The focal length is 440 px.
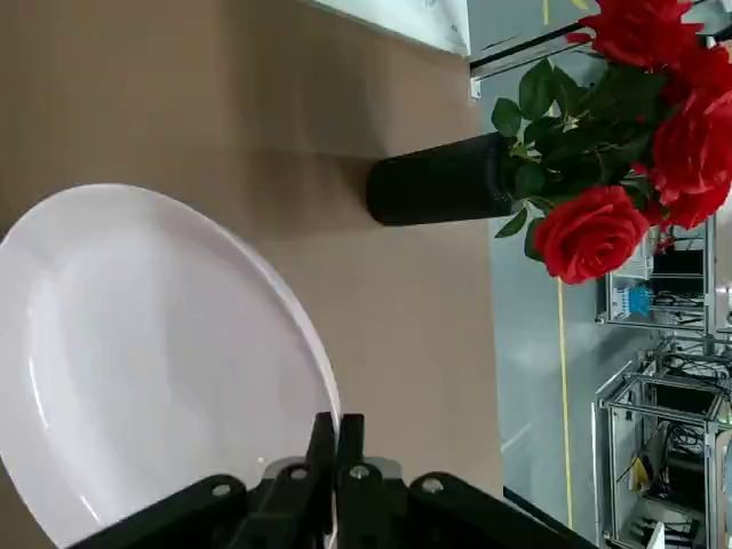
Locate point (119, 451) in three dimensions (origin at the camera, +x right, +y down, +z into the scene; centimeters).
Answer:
(-10.8, 7.6, 19.1)

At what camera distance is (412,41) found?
0.671m

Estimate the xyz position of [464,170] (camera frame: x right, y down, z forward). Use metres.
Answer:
(0.108, -0.117, 0.491)

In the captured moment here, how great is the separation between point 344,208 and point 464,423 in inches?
17.68

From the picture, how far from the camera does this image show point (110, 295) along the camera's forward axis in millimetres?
175

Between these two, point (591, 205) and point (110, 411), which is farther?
point (591, 205)

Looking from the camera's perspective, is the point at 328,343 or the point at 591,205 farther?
the point at 328,343

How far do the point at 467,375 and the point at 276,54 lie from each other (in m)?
0.584

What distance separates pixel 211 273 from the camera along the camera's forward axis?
0.162 m

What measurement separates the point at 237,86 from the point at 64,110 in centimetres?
16.7

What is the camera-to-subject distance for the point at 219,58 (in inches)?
17.76

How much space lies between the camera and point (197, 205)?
0.437 meters

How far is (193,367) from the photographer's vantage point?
176mm

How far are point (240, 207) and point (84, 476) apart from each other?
32.4 centimetres

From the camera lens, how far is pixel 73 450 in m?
0.189

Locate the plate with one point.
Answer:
[150, 356]

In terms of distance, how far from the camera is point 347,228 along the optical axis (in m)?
0.579

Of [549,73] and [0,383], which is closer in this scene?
[0,383]
